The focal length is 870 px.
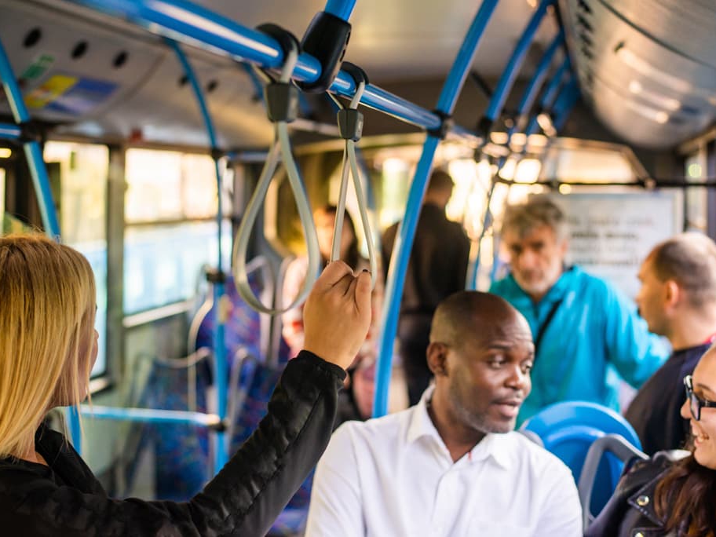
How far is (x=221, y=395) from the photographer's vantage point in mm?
3801

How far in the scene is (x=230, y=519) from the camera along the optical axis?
1.03 m

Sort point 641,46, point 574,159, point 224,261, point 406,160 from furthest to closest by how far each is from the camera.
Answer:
1. point 574,159
2. point 406,160
3. point 224,261
4. point 641,46

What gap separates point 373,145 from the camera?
6255 millimetres

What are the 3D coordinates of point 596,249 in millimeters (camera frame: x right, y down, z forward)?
(1034, -83, 3773)

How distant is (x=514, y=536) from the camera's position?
205 cm

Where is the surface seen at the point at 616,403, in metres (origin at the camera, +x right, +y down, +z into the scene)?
(1.00, 0.52, 3.35)

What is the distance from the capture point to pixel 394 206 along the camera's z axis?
784 cm

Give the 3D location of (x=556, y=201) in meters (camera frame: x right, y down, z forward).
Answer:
(0.85, -0.29, 3.71)

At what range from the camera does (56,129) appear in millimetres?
3927

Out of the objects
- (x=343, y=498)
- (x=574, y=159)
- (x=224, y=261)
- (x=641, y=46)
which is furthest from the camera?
(x=574, y=159)

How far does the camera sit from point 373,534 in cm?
205

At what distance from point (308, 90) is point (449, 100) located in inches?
43.8

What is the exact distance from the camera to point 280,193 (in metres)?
6.44

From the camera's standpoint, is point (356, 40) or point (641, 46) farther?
point (356, 40)

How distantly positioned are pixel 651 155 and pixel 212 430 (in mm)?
3263

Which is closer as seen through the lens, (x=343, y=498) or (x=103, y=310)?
(x=343, y=498)

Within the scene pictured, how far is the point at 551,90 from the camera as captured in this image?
4271 millimetres

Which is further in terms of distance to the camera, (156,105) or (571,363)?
(156,105)

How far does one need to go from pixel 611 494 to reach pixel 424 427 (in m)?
0.76

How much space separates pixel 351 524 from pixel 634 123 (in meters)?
2.81

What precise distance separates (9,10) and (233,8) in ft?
2.61

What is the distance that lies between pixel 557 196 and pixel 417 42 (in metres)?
1.27
